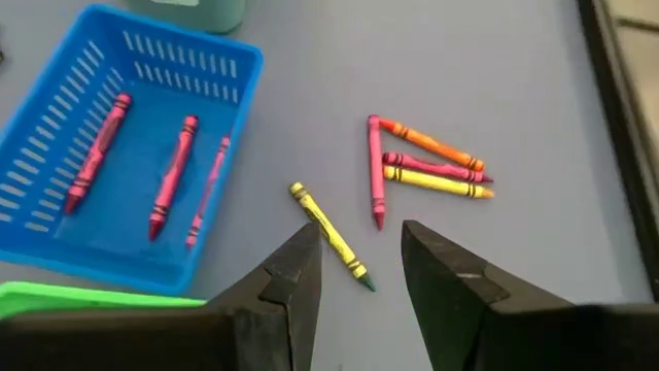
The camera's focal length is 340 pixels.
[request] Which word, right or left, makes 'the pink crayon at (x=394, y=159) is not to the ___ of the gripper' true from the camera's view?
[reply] Left.
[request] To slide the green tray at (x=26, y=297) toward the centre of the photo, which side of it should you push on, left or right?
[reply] Left.
